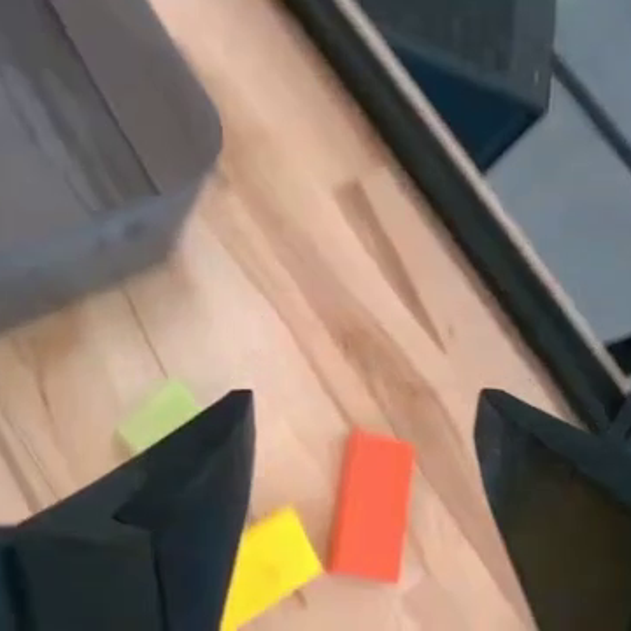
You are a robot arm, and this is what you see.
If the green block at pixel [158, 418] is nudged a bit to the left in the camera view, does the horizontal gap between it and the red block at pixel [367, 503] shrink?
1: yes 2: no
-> 2
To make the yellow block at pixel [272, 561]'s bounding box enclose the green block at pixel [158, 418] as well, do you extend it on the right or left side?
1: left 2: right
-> 1
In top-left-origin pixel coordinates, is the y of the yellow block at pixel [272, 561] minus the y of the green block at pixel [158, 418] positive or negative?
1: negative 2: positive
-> 2
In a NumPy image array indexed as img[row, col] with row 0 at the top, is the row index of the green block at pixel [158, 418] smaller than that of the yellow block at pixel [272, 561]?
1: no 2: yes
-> 2
